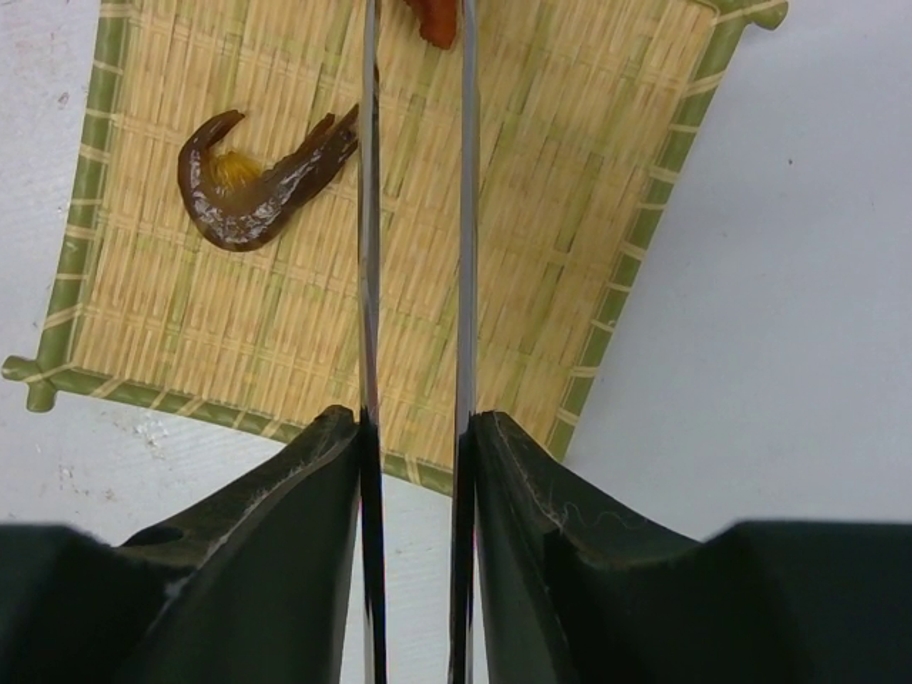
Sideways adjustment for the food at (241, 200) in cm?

Left 6.5 cm.

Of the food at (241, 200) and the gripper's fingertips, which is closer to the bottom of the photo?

The gripper's fingertips.

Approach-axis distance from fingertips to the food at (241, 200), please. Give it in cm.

About 10.4 cm.

